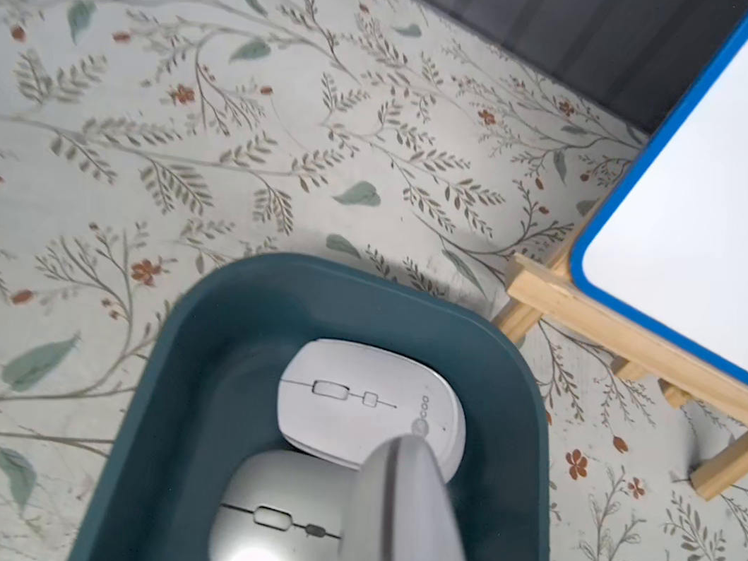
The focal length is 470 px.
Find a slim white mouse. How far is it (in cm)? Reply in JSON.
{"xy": [356, 393], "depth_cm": 22.0}
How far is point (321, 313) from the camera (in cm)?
22.1
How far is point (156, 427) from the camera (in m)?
0.172
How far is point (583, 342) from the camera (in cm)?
33.1
